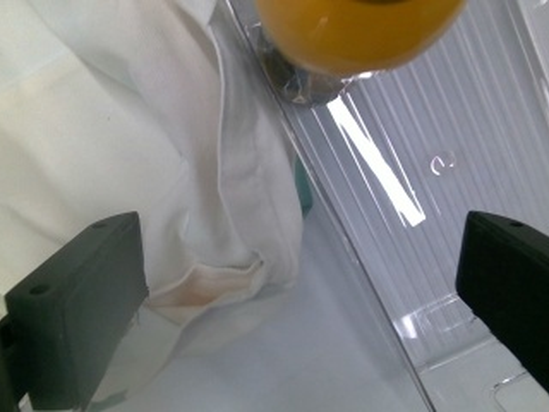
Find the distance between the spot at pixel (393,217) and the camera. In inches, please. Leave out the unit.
9.4
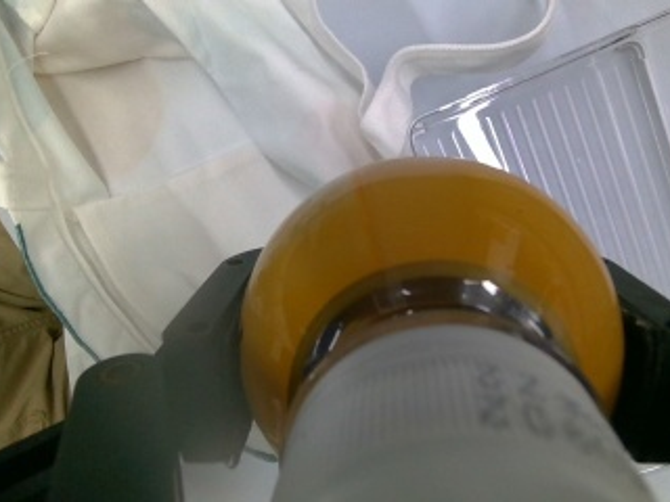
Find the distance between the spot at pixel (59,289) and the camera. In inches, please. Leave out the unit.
10.0
